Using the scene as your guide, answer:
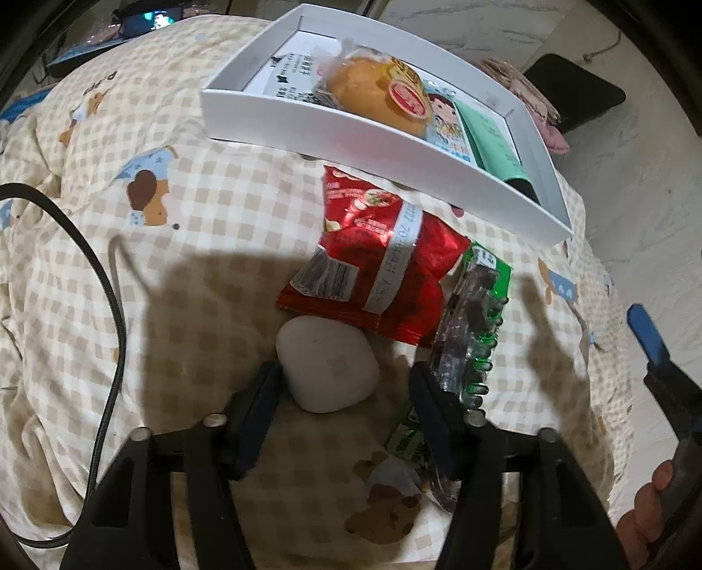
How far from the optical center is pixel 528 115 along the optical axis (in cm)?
19.0

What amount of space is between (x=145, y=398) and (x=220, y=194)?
9.8 cm

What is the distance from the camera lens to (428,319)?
0.12 m

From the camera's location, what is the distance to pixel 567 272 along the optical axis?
17.2 centimetres

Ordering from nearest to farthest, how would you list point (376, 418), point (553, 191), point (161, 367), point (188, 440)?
point (188, 440), point (161, 367), point (376, 418), point (553, 191)

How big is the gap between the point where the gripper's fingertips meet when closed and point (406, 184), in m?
0.11

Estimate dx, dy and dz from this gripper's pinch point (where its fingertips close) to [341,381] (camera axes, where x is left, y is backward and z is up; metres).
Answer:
(0.001, 0.022, 0.001)

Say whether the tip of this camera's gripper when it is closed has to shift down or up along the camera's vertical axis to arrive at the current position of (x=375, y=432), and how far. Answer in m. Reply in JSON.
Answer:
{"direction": "down", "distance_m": 0.024}

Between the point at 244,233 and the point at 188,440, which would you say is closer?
the point at 188,440

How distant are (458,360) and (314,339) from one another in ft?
0.21

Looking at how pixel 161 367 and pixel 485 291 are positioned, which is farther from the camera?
pixel 485 291

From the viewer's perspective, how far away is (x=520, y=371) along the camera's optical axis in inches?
5.40

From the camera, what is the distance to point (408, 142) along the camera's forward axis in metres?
0.12

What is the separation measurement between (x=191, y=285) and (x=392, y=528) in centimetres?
13.7

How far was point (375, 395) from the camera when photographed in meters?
0.12

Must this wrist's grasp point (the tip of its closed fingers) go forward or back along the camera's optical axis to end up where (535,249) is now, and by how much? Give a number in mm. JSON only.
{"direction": "forward", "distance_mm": 34}

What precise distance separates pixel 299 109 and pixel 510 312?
0.17m

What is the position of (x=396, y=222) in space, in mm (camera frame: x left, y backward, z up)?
(-21, -106, 32)

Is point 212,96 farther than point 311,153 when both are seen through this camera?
No

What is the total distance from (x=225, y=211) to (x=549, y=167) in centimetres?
26.3

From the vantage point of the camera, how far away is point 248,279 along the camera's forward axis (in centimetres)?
12.0

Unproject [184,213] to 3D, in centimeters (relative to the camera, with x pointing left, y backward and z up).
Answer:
(7.9, -11.2, 4.3)

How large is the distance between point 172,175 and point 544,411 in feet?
0.87

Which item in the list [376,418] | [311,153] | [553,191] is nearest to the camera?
[376,418]

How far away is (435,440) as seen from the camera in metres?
0.08

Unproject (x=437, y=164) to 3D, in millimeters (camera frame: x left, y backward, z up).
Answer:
(-51, -128, 74)

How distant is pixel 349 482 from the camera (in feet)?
0.29
